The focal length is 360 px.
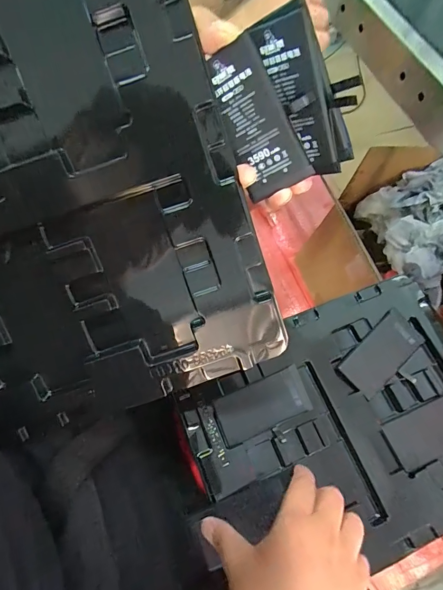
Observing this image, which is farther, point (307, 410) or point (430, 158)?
point (430, 158)

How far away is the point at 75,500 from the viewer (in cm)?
22.9

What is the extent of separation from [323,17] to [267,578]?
1.730ft

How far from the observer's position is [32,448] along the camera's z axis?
0.241 metres

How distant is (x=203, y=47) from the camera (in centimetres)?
19.7

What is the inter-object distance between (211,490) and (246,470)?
0.034 metres

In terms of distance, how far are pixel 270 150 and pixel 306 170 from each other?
0.026 meters

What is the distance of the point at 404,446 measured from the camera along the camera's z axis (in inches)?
13.12

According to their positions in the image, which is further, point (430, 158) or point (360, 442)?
point (430, 158)

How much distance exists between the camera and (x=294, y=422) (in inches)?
13.28

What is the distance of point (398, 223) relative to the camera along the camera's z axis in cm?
82.3

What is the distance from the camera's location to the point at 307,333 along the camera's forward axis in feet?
1.211

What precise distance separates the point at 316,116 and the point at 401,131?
1643 millimetres

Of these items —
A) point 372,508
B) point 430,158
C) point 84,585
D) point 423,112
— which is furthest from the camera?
point 430,158

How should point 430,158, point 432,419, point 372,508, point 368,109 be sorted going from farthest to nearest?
1. point 368,109
2. point 430,158
3. point 432,419
4. point 372,508

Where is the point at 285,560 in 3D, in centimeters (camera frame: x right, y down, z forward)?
(3.9, 16.2, 22.1)

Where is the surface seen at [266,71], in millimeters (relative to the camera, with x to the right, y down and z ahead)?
(25, -125, 203)

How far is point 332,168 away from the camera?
0.223 meters

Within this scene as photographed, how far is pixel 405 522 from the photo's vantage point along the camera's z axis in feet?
1.000

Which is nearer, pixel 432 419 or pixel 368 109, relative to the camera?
pixel 432 419

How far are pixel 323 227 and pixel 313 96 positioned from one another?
783mm

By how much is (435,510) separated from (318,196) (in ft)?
3.533

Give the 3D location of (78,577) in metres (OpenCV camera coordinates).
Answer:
(-0.084, 0.166, 0.212)
